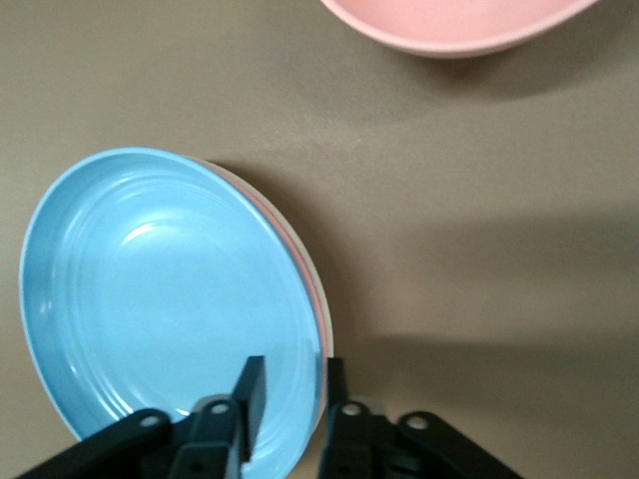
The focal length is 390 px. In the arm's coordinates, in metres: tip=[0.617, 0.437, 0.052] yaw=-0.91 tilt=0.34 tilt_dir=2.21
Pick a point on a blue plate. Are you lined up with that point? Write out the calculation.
Blue plate: pixel (158, 279)
Going straight down, the gripper lands at: (333, 339)
Offset right in the image ~ -0.109 m
Offset up in the image ~ 0.029 m
Image right, in the arm's axes = (cos(yaw), sin(yaw)) = (cos(-0.91), sin(-0.91)) = (0.614, -0.790)
Image up, in the arm's axes = (-sin(yaw), cos(yaw)) = (0.790, 0.614)
Move = offset right * image right + offset up * image up = -0.109 * (0.614, -0.790) + 0.029 * (0.790, 0.614) = (-0.044, 0.104) m
Target = tip + move = (0.617, 0.437) + (-0.044, 0.104) = (0.573, 0.541) m
Length of the move = sqrt((-0.044)**2 + 0.104**2) = 0.113 m
Lined up (within 0.02 m)? 0.113 >= 0.02, so no
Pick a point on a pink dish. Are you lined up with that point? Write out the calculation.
Pink dish: pixel (444, 29)
Going straight down, the gripper lands at: (333, 339)
Offset right in the image ~ 0.056 m
Offset up in the image ~ 0.147 m
Image right, in the arm's axes = (cos(yaw), sin(yaw)) = (cos(-0.91), sin(-0.91)) = (0.614, -0.790)
Image up, in the arm's axes = (-sin(yaw), cos(yaw)) = (0.790, 0.614)
Move = offset right * image right + offset up * image up = 0.056 * (0.614, -0.790) + 0.147 * (0.790, 0.614) = (0.151, 0.046) m
Target = tip + move = (0.617, 0.437) + (0.151, 0.046) = (0.768, 0.483) m
Length of the move = sqrt(0.151**2 + 0.046**2) = 0.158 m
Lined up (within 0.02 m)? 0.158 >= 0.02, so no
